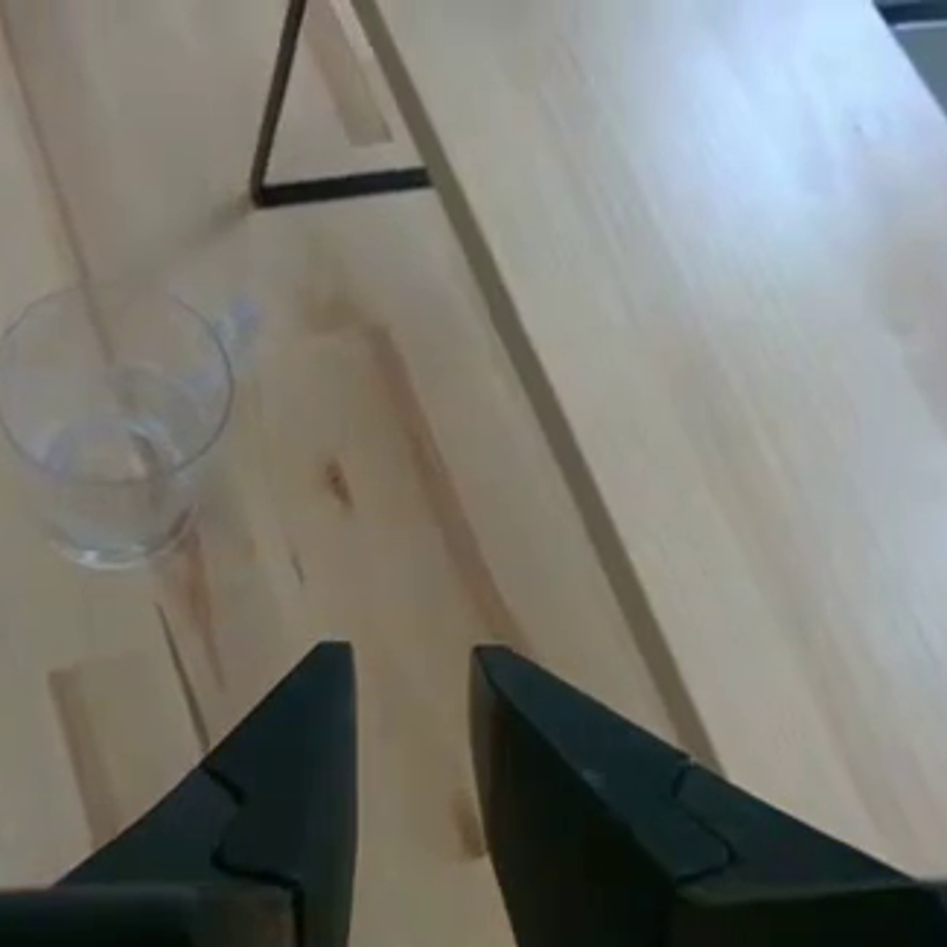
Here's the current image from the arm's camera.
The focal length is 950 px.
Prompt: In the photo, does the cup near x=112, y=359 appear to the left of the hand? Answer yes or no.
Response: Yes.

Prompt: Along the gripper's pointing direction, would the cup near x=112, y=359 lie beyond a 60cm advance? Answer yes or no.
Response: No.

